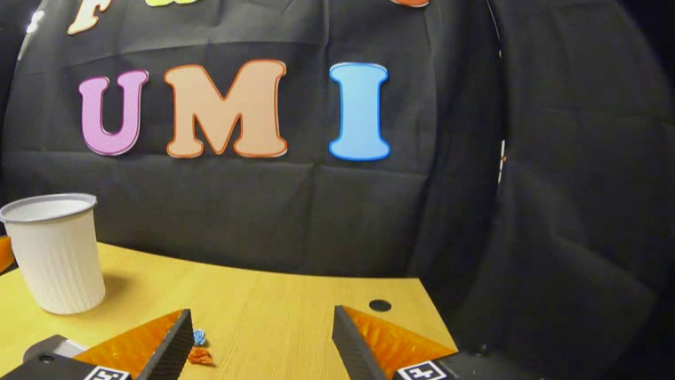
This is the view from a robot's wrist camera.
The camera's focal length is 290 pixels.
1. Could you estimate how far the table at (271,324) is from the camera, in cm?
50.1
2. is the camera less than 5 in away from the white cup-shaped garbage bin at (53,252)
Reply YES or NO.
NO.
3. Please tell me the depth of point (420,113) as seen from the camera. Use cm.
77.8
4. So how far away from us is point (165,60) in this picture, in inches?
26.5
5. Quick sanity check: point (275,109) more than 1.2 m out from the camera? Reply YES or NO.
NO.
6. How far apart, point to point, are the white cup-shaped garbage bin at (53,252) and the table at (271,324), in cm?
46.3
